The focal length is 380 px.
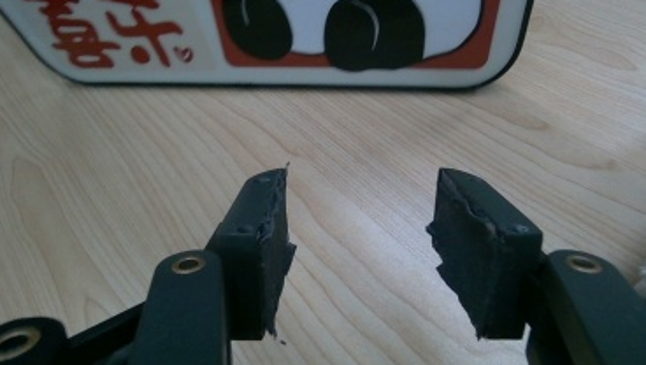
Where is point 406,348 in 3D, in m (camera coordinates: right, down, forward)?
(0.034, 0.067, 0.153)

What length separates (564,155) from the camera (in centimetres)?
17.6

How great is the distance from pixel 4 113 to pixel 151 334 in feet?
1.044

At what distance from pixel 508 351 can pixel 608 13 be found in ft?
0.645

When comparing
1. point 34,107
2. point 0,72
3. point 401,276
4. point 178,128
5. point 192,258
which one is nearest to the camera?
point 192,258

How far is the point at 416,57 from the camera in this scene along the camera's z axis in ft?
0.617

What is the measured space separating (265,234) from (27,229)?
0.726 ft

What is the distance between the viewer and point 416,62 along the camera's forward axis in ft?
0.625

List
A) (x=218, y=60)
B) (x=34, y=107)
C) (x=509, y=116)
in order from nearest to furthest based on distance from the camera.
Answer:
1. (x=509, y=116)
2. (x=218, y=60)
3. (x=34, y=107)

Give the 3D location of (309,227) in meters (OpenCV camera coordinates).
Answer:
(-0.006, 0.022, 0.187)

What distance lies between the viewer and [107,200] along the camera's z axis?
221 mm

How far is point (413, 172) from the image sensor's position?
0.189 meters

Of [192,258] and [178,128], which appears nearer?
[192,258]

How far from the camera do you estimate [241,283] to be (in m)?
0.071

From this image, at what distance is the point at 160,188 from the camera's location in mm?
217

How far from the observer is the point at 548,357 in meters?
0.062

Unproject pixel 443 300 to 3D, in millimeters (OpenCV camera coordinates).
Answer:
(50, 49, 158)

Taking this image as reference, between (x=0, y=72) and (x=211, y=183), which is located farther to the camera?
(x=0, y=72)

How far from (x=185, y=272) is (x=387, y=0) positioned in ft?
0.487

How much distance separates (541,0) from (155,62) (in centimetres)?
23.3

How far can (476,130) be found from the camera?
19.2 cm

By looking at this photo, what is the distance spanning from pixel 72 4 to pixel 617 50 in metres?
0.289

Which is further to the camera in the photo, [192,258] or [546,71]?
[546,71]
